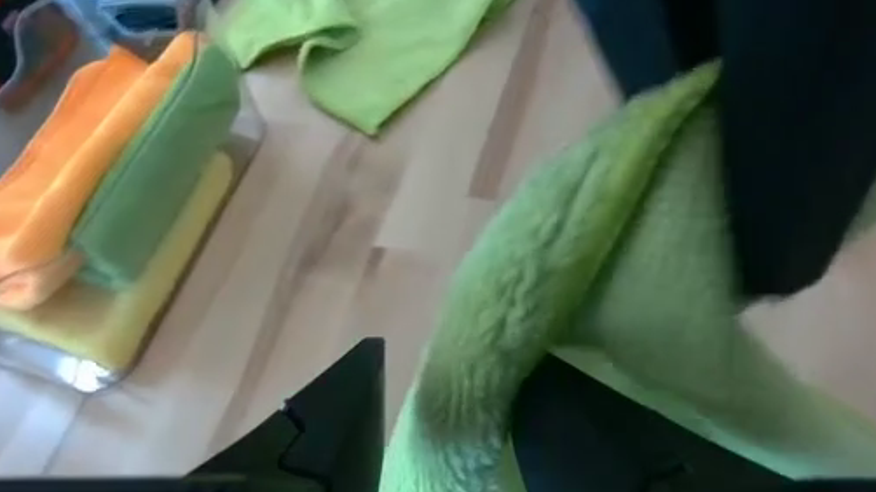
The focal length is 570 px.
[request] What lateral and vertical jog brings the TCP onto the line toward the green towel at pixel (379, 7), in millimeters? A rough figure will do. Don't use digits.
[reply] Left by twenty-three millimetres, up by ninety-four millimetres
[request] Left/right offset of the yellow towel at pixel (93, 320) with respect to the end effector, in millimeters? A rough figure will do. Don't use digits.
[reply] Left by one hundred eighty-eight millimetres
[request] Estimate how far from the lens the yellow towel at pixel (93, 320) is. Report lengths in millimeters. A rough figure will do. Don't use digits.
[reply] Three hundred thirty millimetres
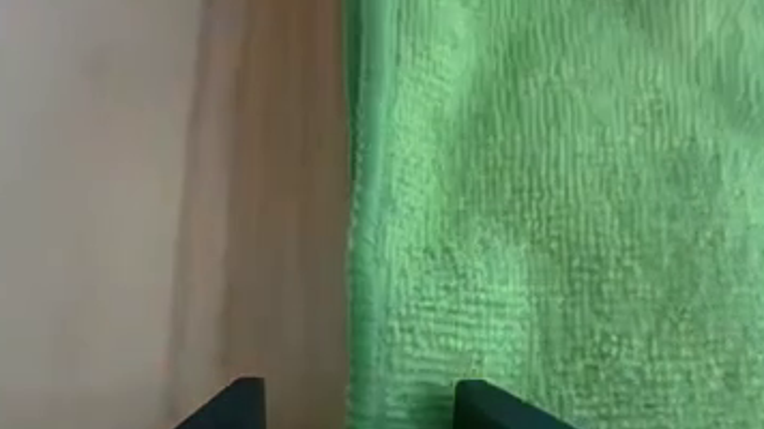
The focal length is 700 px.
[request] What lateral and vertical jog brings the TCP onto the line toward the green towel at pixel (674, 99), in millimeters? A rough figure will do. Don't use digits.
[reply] Right by fifty-five millimetres, up by forty-four millimetres
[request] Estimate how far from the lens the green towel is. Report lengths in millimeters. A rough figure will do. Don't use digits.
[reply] One hundred twenty-five millimetres
